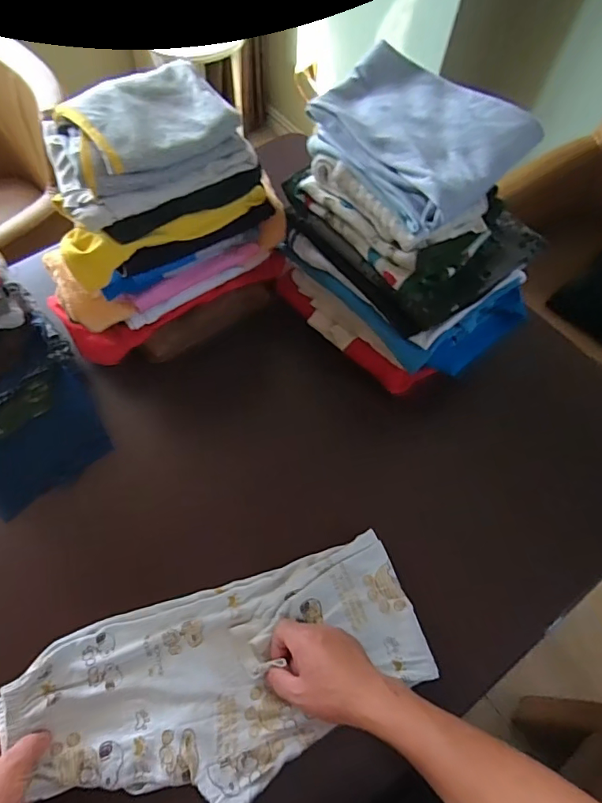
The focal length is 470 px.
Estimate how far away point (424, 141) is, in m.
0.509
